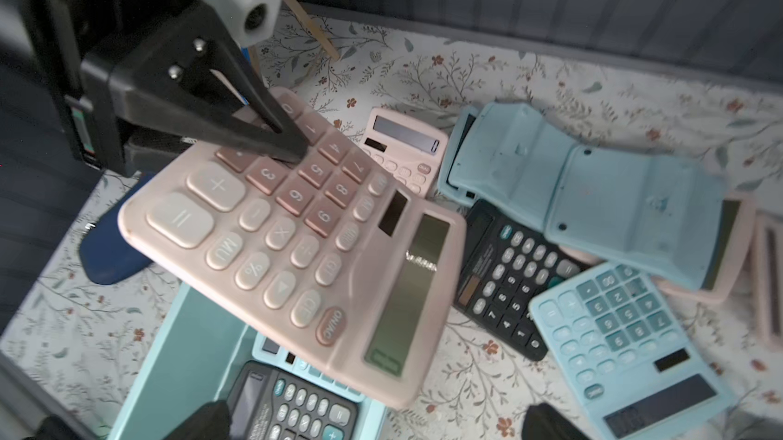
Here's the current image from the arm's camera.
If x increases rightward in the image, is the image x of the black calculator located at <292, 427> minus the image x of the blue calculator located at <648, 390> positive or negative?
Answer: Negative
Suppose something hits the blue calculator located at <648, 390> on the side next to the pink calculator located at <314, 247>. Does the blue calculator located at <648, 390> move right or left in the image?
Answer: Right
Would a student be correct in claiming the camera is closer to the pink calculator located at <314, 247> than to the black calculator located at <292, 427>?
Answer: Yes
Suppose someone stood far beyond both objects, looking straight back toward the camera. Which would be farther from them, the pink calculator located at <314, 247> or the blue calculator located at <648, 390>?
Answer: The pink calculator
